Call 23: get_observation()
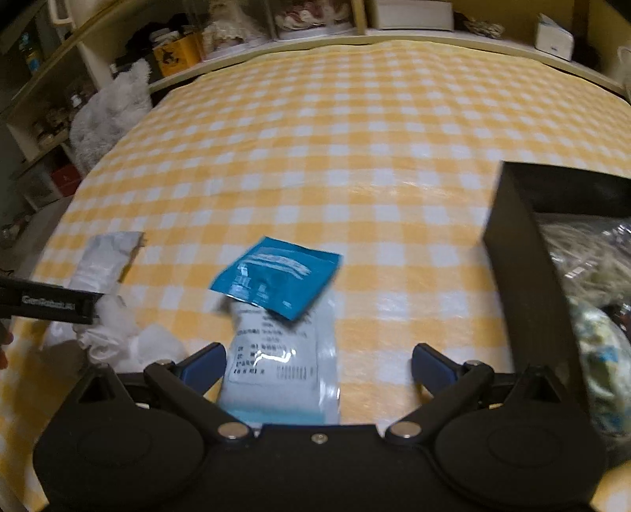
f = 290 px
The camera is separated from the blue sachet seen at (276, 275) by 7 in.
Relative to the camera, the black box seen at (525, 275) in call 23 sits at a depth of 5 in.
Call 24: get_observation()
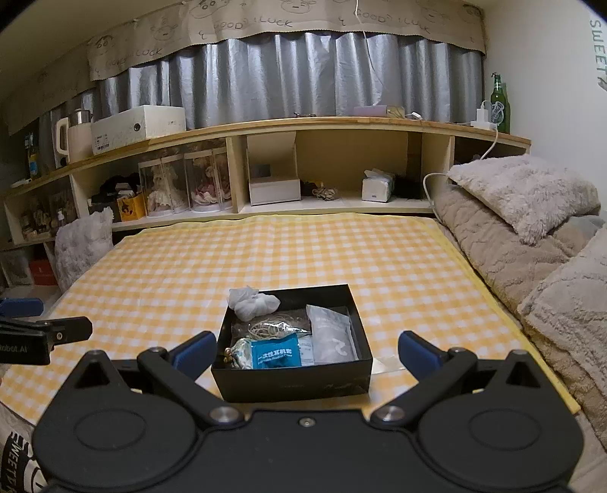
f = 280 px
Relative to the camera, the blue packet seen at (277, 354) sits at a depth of 13 in.
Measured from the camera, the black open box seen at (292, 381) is 12 in away.
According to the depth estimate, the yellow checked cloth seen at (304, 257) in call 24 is 26 in from the camera.
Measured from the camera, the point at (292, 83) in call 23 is 14 in away.
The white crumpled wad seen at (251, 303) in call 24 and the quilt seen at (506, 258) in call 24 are 20 in apart.
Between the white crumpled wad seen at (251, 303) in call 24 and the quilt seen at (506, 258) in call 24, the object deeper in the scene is the quilt.
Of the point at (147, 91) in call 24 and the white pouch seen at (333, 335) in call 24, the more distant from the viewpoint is the point at (147, 91) in call 24.
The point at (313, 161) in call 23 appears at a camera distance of 10 in.
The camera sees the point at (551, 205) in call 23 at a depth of 6 in.
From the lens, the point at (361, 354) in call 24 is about 15 in away.
